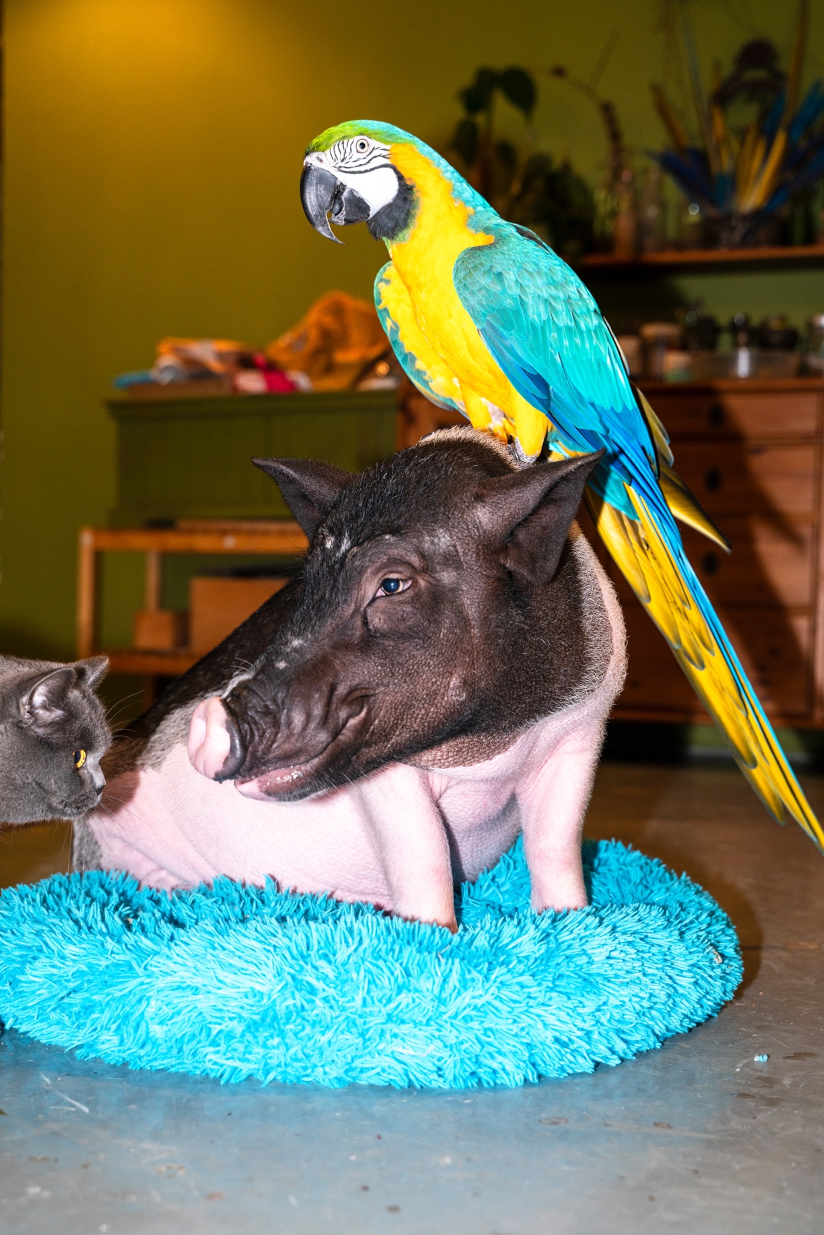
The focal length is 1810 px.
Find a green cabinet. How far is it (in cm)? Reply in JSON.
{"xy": [225, 447], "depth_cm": 333.5}
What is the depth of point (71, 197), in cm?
411.1
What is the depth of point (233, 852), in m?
1.440
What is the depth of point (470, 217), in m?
1.375
